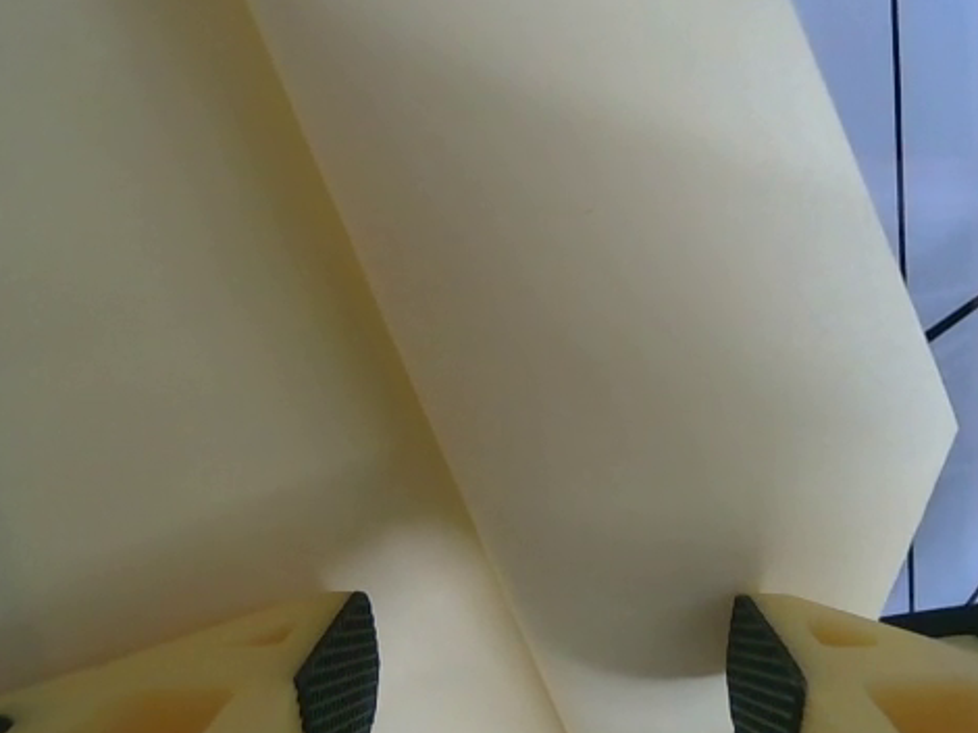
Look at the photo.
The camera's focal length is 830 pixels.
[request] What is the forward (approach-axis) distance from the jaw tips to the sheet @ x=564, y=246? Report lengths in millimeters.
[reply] 16 mm
